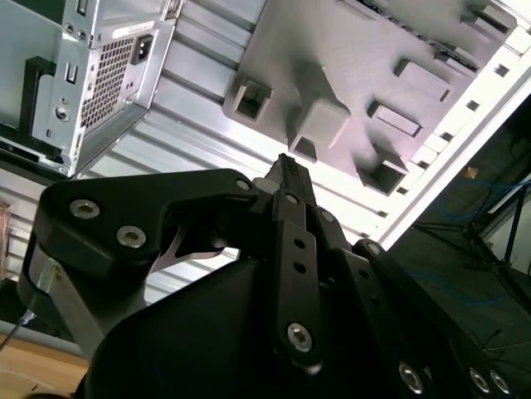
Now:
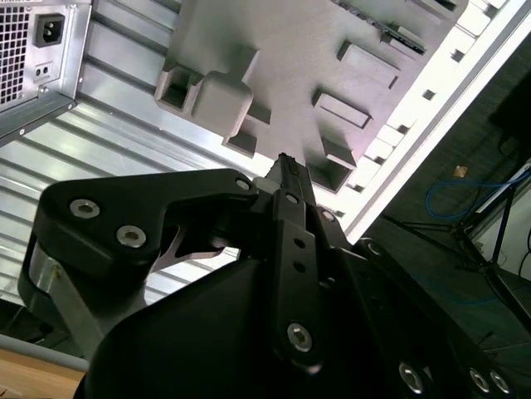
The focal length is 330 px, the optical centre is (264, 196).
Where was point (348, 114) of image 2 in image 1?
[401, 124]
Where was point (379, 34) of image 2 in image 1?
[434, 53]
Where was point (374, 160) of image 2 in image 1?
[418, 164]
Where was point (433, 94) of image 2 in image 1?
[477, 105]
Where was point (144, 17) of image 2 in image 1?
[220, 35]
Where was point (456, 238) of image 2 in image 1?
[467, 237]
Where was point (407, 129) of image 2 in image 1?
[452, 137]
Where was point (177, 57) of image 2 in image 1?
[249, 72]
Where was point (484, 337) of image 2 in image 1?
[492, 336]
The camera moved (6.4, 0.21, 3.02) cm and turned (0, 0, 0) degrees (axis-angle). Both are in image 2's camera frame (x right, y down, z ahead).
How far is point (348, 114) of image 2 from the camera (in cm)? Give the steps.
Match in image 1: (401, 124)
Lens distortion: small
With the camera's turn undone = (401, 124) rotated by (0, 0, 0) degrees = (401, 124)
Disparity in x = 401 − 348 = 53 px
Pixels from centre = 401 − 264 = 137 px
Depth = (focal length × move right − pixels from centre × move ahead) ÷ disparity = (330 × 6.4 − 137 × 3.02) ÷ 53 = (2112 − 413.74) ÷ 53 = 1698.26 ÷ 53 = 32.0 cm
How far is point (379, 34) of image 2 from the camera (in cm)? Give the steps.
Match in image 1: (434, 53)
Lens distortion: small
With the camera's turn undone = (434, 53) rotated by (0, 0, 0) degrees = (434, 53)
Disparity in x = 434 − 379 = 55 px
Pixels from centre = 434 − 264 = 170 px
Depth = (focal length × move right − pixels from centre × move ahead) ÷ disparity = (330 × 6.4 − 170 × 3.02) ÷ 55 = (2112 − 513.4) ÷ 55 = 1598.6 ÷ 55 = 29.1 cm
